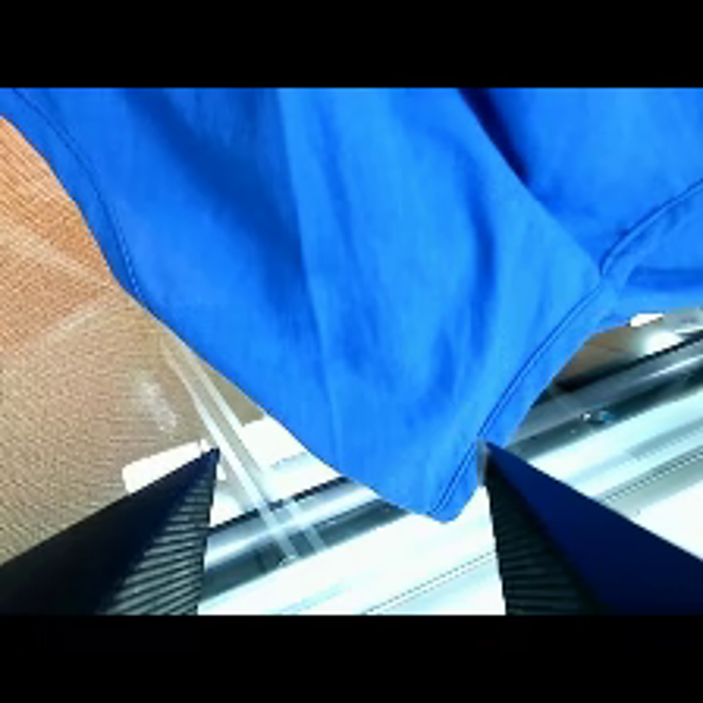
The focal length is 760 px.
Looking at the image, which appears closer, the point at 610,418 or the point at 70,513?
the point at 70,513

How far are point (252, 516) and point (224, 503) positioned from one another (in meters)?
0.014

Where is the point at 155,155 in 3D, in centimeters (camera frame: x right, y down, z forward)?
(-4.3, -5.1, 18.5)

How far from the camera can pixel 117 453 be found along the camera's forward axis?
0.234 metres

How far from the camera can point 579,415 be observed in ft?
1.098

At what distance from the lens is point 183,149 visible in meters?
0.187

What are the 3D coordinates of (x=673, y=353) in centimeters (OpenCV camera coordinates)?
(15.7, -0.5, 34.3)

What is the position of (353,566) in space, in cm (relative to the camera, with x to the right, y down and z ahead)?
(1.0, 8.0, 29.7)

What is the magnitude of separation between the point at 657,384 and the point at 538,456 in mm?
70

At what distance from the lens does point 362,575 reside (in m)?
0.300

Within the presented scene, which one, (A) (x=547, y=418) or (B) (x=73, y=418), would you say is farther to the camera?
(A) (x=547, y=418)

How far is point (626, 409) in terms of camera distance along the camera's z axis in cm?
34.5

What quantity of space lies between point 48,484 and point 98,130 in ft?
0.356

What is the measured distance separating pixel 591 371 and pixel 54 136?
240mm

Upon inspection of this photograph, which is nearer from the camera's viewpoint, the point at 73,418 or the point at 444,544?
the point at 73,418

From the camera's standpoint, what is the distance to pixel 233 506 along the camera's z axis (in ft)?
0.874

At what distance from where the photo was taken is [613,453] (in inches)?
13.65

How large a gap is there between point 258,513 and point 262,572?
25 millimetres

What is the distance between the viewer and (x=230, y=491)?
0.864 feet

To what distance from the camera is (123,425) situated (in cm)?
23.2

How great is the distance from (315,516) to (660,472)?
7.18 inches
